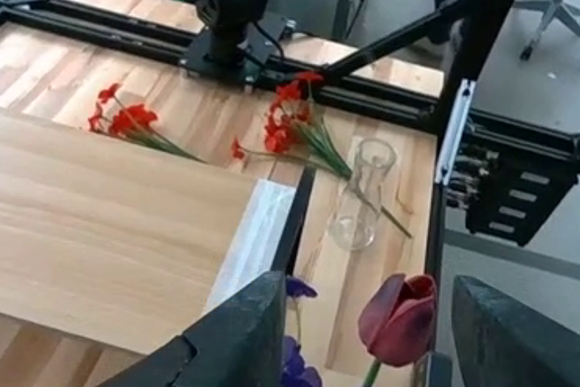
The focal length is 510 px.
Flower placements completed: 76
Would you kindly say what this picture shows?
It shows a robot gripper's view of a work table with several flowers and a clear vase on it.

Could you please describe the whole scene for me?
A gripper with two dark fingers looks over a table with a black metal frame around its edge. Red flowers with green stems lie on the table near a clear vase, and a flat board rests on the left. A tulip-like flower and some purple petals are near the gripper, and a grey floor is visible beyond the table.

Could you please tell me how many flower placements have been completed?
76 placements

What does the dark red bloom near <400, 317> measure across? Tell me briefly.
3.7 centimeters

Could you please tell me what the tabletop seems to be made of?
The tabletop seems to be made of wood.

